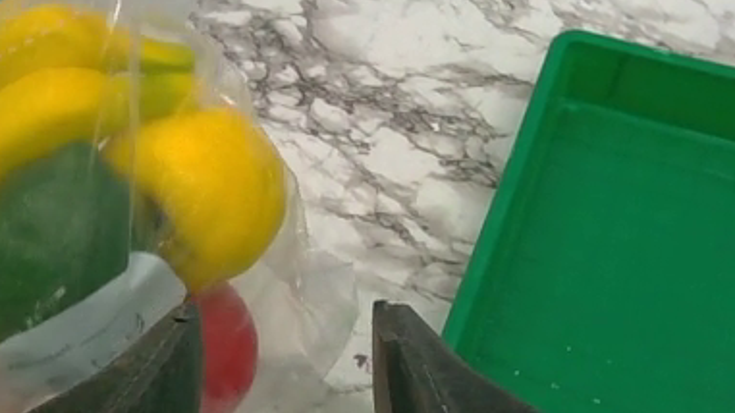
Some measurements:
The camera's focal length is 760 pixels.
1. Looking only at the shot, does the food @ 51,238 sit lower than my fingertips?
no
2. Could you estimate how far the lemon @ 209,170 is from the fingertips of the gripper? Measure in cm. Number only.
11.9
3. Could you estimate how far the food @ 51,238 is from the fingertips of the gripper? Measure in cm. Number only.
11.3
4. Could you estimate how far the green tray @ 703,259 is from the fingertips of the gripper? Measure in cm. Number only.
44.0
